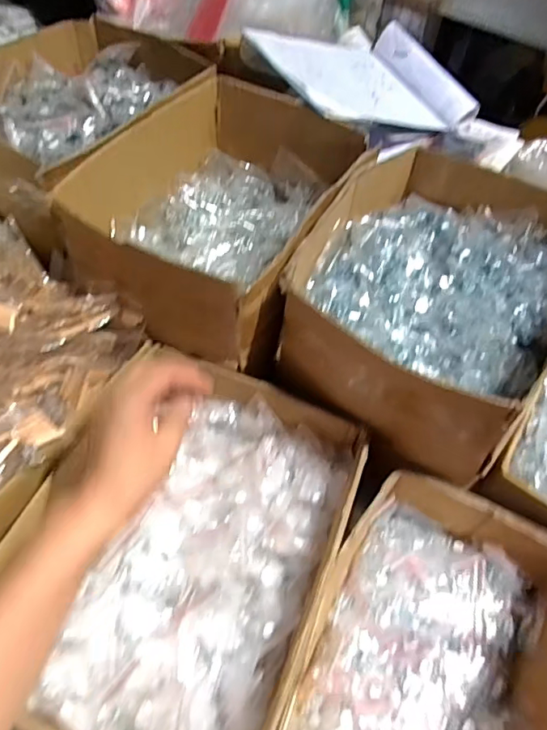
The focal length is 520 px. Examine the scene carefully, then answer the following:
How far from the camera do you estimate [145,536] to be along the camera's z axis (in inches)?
20.43

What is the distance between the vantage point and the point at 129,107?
688 millimetres

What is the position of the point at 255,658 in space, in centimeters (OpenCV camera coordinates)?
(-1.7, 26.6, 47.1)

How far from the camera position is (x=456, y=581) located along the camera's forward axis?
0.548 meters

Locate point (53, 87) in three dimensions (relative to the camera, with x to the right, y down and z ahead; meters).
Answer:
(-0.306, -0.387, 0.723)

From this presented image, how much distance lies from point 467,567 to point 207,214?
538 mm

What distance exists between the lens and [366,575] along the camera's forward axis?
1.792 feet

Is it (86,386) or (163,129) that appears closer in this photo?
(86,386)

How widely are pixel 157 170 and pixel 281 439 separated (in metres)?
0.380

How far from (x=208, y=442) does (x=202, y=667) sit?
22.2 cm

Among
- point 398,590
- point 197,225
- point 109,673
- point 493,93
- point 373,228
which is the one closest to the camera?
point 109,673

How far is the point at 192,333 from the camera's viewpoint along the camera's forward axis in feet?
1.840

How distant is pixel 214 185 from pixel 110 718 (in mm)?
632

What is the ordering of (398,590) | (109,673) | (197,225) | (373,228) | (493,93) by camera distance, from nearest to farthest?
(109,673), (398,590), (373,228), (197,225), (493,93)

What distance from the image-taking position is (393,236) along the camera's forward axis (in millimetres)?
623

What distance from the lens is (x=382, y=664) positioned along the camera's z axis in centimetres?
50.1

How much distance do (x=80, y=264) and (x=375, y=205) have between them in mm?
352

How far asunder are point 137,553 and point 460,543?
34.0 centimetres

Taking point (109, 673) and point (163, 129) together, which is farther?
point (163, 129)

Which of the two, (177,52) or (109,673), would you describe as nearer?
(109,673)

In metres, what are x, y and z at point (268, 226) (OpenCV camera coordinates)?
(-0.007, -0.188, 0.704)

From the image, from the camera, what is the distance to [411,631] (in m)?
0.515

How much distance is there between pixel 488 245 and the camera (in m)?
0.638
